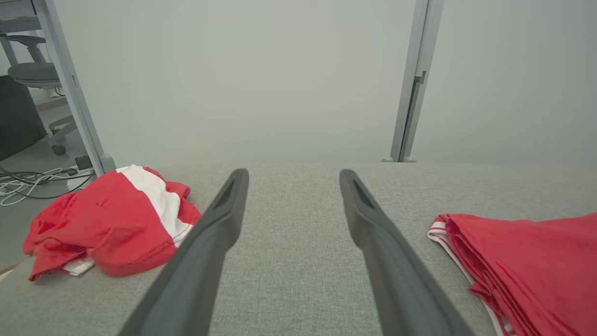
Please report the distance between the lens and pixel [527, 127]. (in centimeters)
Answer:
68.9 centimeters
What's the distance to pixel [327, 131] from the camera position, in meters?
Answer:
0.731 meters
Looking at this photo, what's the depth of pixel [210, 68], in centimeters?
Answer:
66.1 centimeters
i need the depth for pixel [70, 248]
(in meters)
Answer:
0.243 meters
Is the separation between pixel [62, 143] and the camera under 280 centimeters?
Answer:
Yes
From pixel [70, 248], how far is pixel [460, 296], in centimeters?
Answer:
39.0 centimeters
